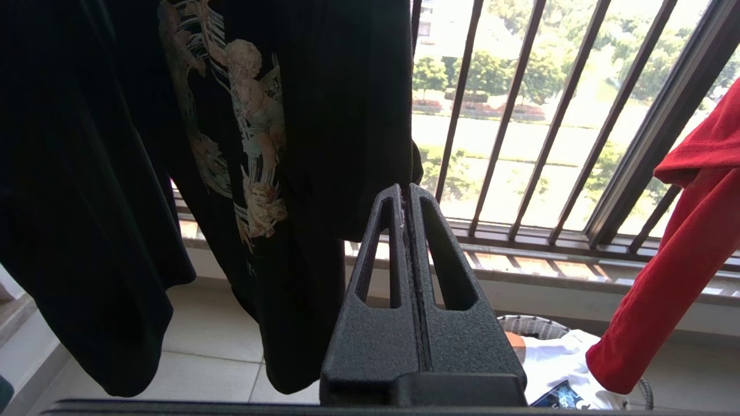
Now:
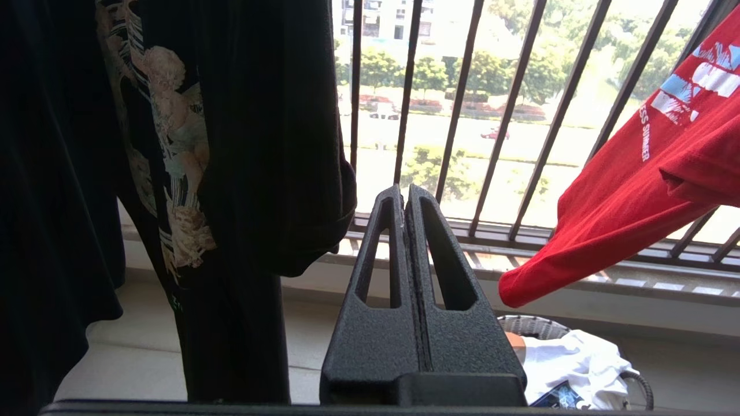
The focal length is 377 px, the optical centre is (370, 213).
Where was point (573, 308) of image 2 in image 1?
[572, 308]
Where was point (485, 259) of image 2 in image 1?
[485, 259]
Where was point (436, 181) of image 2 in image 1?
[435, 181]
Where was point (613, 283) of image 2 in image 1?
[612, 283]
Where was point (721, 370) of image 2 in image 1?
[721, 370]
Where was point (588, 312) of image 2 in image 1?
[588, 312]
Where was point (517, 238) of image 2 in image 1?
[516, 238]
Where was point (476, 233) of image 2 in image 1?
[476, 233]
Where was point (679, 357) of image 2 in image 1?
[678, 357]
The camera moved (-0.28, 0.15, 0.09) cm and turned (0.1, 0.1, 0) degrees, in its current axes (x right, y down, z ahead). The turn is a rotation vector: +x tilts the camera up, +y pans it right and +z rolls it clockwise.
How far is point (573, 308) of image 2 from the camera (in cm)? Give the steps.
Same point in image 1: (572, 308)
Lens distortion: small
With the camera's turn undone = (572, 308) rotated by (-0.1, -0.1, 0) degrees = (571, 309)
Disparity in x = 571 - 573 = -2 px, too small to triangulate
Estimated depth ≈ 130.6 cm
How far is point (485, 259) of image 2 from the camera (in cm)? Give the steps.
Same point in image 1: (485, 259)
Lens distortion: small
With the camera's turn undone = (485, 259) rotated by (-0.1, -0.1, 0) degrees = (484, 260)
Disparity in x = 484 - 485 = -1 px, too small to triangulate
Estimated depth ≈ 124.9 cm
